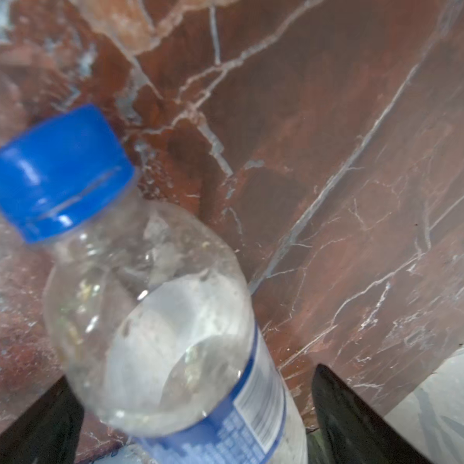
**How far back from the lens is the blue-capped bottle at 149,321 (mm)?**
59 millimetres

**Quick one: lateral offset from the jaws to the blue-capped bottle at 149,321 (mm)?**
10 millimetres to the left

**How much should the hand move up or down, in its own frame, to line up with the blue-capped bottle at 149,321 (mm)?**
44 millimetres up

